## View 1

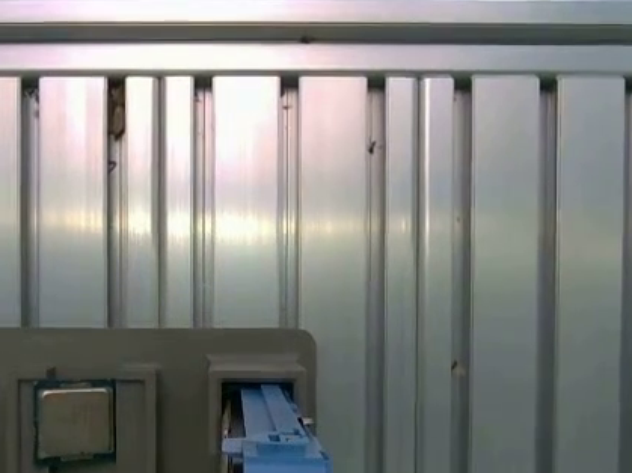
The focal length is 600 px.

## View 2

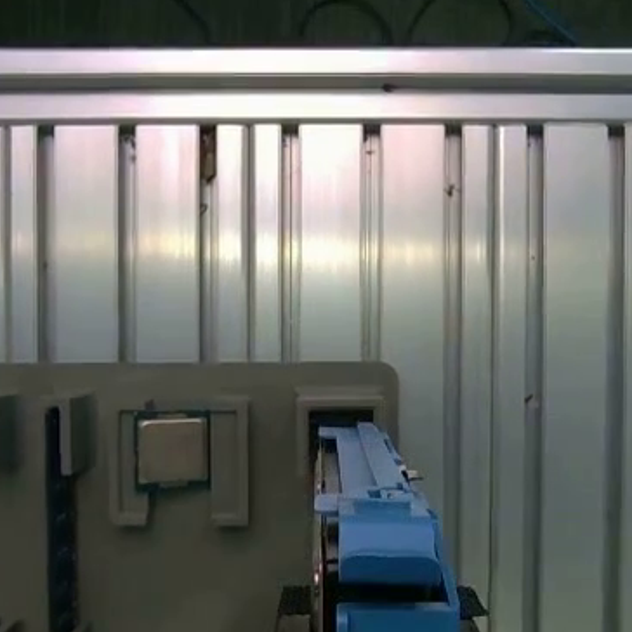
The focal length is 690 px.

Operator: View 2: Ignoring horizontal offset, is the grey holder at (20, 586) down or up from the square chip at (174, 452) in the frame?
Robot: down
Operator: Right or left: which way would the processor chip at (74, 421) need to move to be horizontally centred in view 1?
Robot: right
